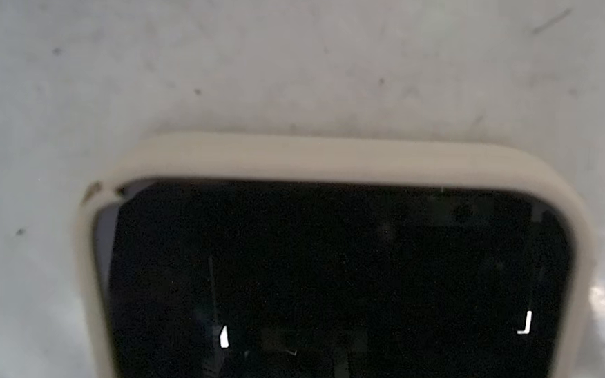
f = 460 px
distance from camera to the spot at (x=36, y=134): 77 millimetres
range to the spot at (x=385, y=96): 66 millimetres
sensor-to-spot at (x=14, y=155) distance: 79 millimetres
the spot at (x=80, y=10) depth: 68 millimetres
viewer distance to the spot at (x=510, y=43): 61 millimetres
